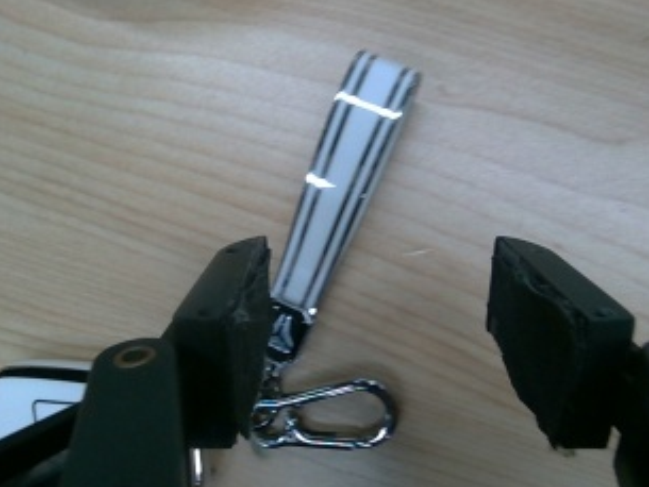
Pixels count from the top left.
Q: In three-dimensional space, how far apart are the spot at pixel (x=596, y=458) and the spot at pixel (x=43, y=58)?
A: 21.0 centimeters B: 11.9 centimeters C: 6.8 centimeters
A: A
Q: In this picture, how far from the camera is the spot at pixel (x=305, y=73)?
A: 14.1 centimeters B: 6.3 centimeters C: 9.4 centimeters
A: A
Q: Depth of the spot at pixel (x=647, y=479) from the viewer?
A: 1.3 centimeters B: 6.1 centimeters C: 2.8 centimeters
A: B
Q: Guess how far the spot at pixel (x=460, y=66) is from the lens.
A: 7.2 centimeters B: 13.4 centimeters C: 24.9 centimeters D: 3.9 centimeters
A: B
